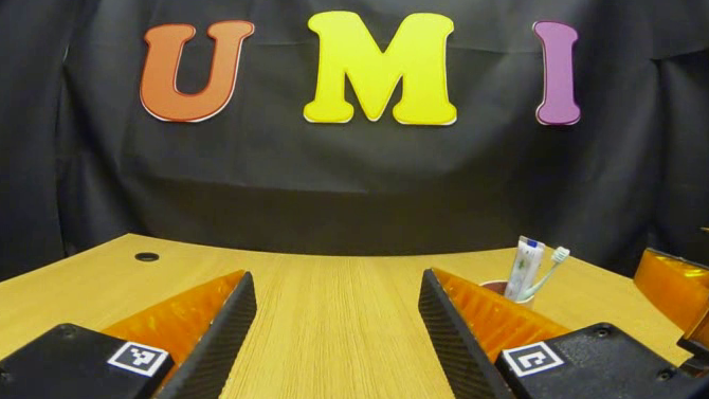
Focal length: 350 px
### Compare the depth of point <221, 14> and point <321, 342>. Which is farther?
point <221, 14>

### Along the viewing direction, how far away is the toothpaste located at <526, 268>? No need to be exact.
34 centimeters

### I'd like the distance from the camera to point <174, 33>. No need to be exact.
59 centimeters

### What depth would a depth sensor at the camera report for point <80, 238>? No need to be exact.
66 centimeters

